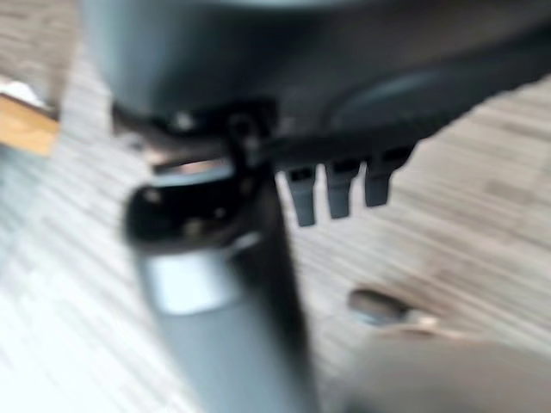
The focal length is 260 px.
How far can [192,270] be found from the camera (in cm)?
6.5

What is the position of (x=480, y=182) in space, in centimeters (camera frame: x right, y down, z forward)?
(42.4, -6.7, 53.4)

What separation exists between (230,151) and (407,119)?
0.046 m

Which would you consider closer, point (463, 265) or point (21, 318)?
point (463, 265)

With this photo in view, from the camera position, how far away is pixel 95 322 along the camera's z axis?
85.5 centimetres

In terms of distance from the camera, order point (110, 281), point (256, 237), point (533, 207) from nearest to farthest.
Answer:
1. point (256, 237)
2. point (533, 207)
3. point (110, 281)

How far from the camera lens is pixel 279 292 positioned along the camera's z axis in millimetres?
83

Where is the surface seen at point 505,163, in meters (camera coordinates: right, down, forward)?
(0.469, -0.105, 0.526)

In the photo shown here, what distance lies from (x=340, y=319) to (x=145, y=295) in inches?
23.03

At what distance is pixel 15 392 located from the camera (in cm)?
92.6

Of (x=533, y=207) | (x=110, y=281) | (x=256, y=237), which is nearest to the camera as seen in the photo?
(x=256, y=237)

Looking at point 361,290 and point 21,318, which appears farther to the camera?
point 21,318

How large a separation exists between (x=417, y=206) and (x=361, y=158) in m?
0.529

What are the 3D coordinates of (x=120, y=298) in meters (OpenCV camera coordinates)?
(-0.497, 0.269, 0.837)

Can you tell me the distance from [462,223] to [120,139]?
635 mm

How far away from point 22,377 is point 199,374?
1332 mm

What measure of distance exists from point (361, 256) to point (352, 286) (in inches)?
2.71

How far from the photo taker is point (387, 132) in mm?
76

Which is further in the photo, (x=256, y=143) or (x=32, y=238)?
(x=32, y=238)

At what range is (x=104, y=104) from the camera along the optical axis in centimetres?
95.3

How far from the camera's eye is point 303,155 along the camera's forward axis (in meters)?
0.080

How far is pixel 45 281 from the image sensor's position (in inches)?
36.97

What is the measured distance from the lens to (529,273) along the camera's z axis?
1.630 ft
